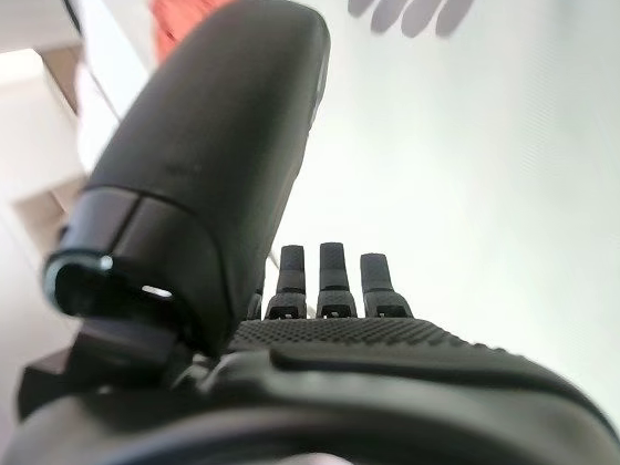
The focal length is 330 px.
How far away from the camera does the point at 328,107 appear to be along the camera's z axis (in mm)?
376

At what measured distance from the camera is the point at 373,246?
41.0 centimetres

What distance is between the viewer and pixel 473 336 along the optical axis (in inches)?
14.65

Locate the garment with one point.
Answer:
(181, 7)

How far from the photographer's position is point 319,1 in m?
0.336
